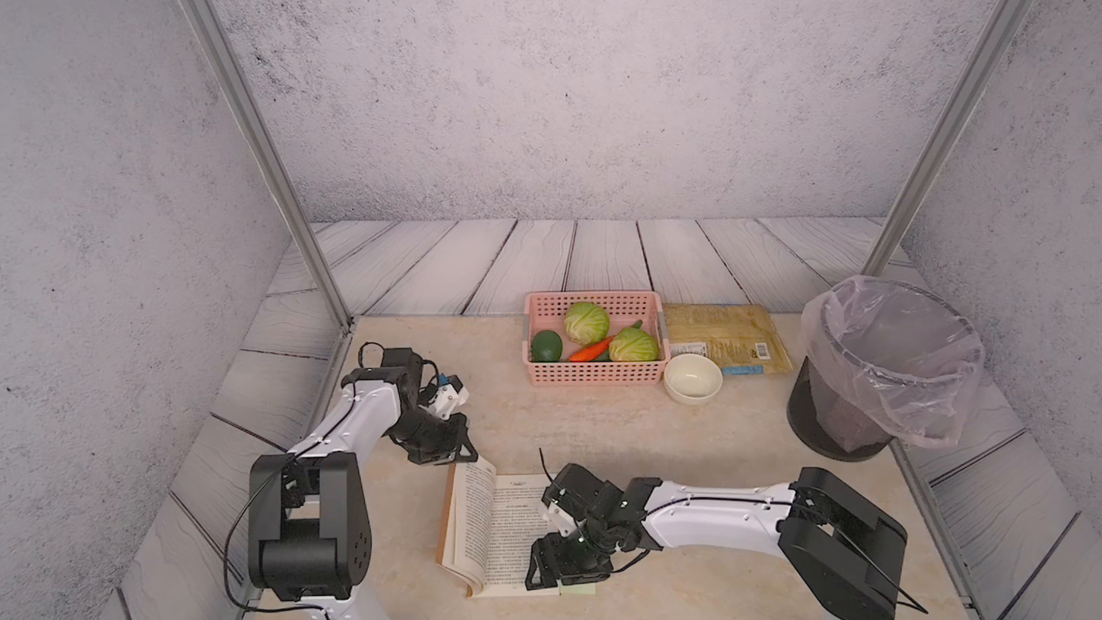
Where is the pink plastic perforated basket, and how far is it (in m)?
(542, 311), 1.210 m
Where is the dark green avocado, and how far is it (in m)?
(546, 346), 1.125 m
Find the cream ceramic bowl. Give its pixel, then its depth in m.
(690, 378), 1.082 m
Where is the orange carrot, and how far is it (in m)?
(587, 354), 1.141 m
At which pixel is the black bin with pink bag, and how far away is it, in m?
(887, 359), 0.936 m
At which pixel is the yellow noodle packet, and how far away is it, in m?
(745, 340), 1.163 m
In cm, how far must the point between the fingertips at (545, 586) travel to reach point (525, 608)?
5.3
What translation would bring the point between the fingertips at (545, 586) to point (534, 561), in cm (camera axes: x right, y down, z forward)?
-1.4, -5.2, -3.8
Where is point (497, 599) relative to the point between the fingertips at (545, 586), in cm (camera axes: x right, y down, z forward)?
-7.7, 3.0, 2.4
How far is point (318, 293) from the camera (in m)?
1.18
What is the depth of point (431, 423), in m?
0.80
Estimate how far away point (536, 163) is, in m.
0.99
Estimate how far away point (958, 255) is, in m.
0.93
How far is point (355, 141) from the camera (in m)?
0.95
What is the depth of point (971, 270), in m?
0.89
